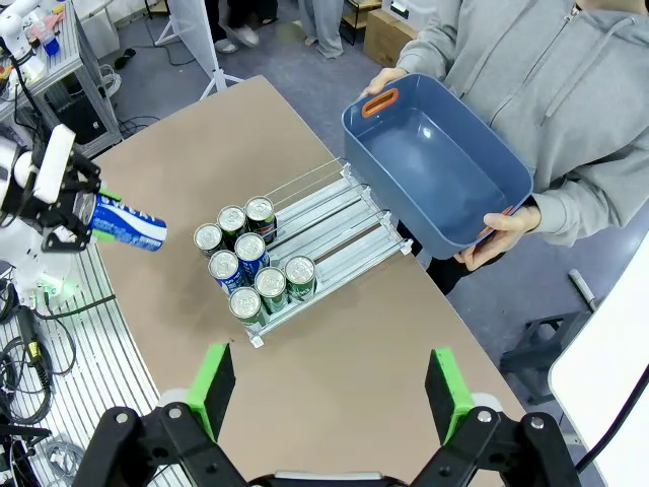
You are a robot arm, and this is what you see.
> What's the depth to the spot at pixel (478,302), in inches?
Looks like 65.7 in.
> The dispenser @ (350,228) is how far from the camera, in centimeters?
Roughly 77.6 cm from the viewpoint.
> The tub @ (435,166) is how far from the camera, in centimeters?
Close to 60.5 cm.
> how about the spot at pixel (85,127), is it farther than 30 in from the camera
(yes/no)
yes
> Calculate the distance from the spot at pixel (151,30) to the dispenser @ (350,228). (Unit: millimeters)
Somewhere around 2794 mm.
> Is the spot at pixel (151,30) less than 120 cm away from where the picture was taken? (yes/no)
no
